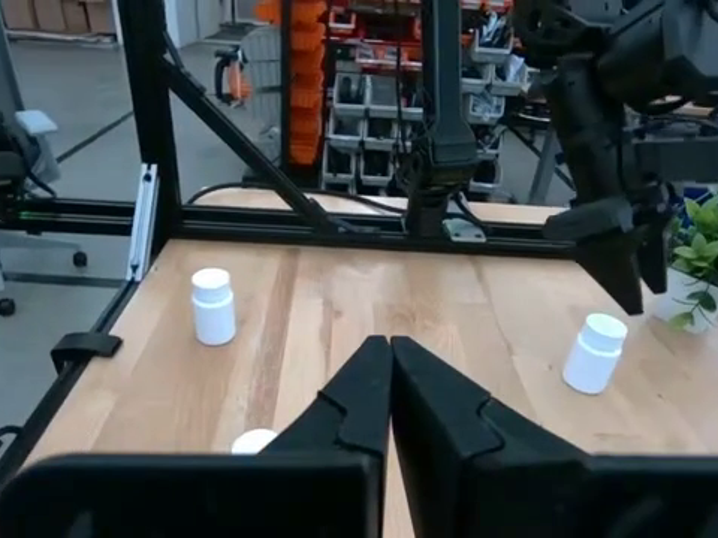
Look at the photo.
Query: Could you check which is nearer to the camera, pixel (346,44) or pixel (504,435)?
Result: pixel (504,435)
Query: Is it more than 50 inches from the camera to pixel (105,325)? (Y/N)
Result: N.
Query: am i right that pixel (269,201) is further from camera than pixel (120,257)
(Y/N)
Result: N.
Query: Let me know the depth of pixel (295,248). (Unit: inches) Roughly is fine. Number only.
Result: 26
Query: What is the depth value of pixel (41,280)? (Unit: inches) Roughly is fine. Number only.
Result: 75
